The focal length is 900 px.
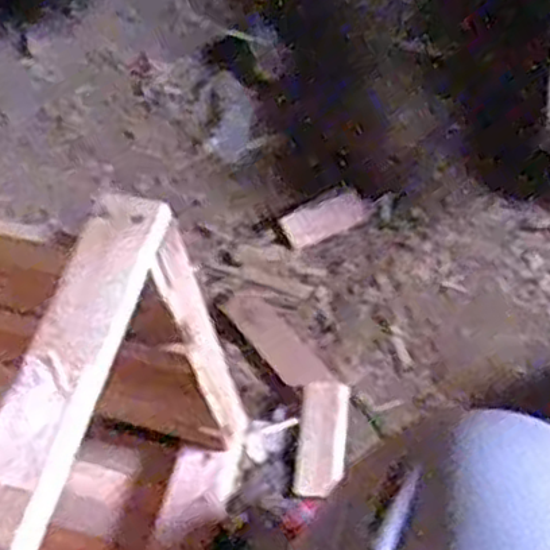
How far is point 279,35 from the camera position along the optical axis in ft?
3.072

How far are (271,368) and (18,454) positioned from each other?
41.0cm

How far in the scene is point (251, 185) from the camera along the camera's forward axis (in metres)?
0.897

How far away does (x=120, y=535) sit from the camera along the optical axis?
71.0cm

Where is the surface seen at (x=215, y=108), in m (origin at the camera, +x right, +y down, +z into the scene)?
(-0.063, -0.174, 0.942)

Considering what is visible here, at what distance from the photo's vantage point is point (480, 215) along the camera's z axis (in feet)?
2.845

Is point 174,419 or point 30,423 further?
point 174,419

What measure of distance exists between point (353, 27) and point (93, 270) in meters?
0.568

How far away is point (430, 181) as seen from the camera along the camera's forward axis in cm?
88.3

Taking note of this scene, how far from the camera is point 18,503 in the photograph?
0.391 meters

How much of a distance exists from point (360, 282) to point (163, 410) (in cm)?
22.0

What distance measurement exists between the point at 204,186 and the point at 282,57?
0.164m

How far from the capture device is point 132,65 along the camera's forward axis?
3.200 ft

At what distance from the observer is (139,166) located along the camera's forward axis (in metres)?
0.916

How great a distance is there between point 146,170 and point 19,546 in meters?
0.575

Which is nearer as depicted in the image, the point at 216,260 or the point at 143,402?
the point at 143,402

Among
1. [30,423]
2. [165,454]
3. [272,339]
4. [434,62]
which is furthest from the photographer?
[434,62]

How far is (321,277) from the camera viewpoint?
83.8 centimetres

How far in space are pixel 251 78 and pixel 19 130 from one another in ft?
0.813

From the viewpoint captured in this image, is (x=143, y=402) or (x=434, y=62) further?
(x=434, y=62)

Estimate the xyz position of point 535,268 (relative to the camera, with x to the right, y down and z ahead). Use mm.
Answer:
(241, -6, 826)

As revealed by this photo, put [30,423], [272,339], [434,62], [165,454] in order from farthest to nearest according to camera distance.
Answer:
1. [434,62]
2. [272,339]
3. [165,454]
4. [30,423]

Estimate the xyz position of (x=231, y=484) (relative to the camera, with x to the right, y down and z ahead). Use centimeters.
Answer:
(-3.5, 17.0, 72.6)
